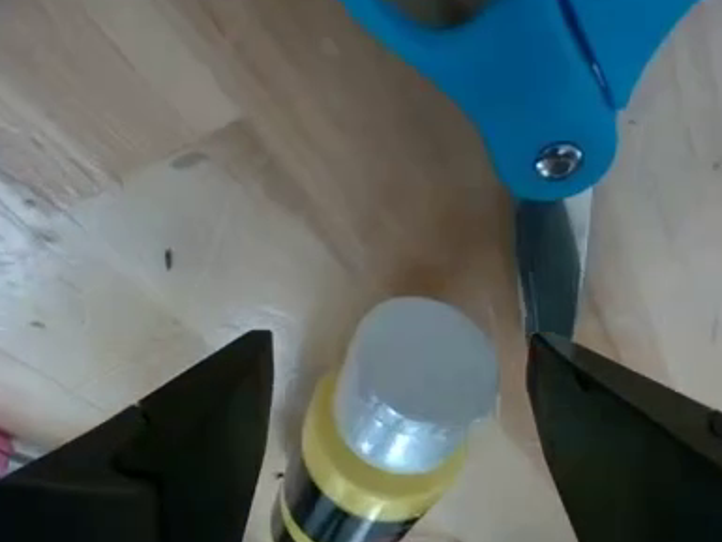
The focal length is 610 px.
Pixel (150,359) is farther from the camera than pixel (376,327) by 1.2 inches.
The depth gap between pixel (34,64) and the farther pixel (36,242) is 1.1 inches.
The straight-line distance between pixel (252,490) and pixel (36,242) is 2.4 inches.
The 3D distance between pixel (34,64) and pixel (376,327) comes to 2.7 inches.
